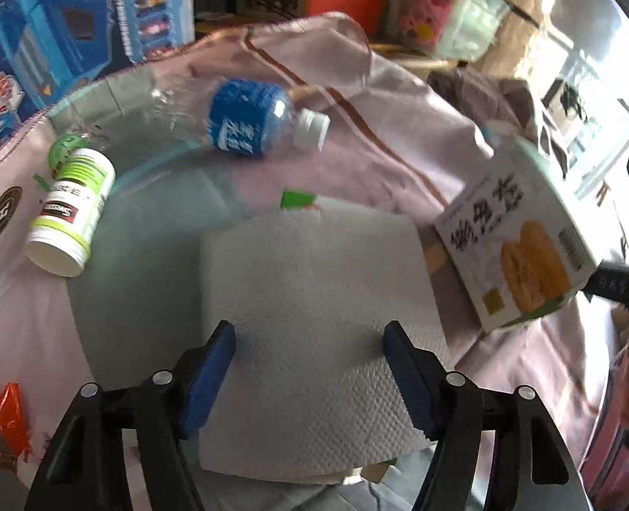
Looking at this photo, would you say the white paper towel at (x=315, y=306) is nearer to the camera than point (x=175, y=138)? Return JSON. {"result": true}
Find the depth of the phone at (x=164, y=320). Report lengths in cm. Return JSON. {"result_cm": null}
